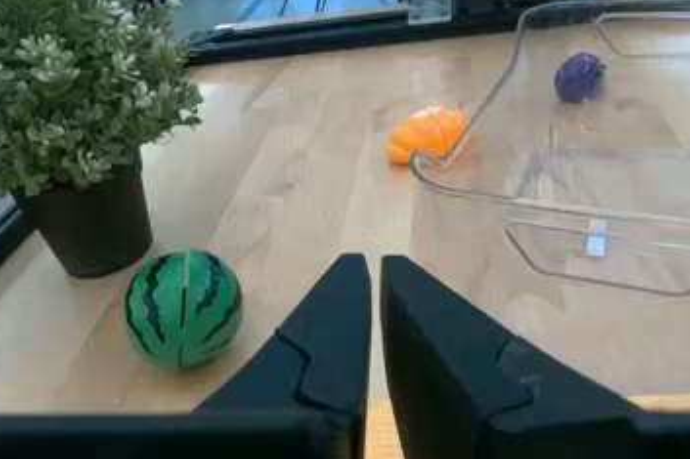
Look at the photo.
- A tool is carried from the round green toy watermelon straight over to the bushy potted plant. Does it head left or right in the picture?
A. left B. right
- A
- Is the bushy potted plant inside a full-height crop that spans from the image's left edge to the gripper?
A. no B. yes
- B
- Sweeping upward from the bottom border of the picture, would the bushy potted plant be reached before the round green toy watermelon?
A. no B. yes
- A
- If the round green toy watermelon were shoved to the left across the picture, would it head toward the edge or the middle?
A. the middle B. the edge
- B
